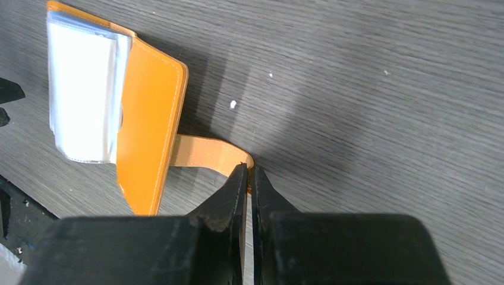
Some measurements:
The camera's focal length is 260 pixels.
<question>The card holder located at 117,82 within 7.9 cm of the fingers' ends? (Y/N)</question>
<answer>N</answer>
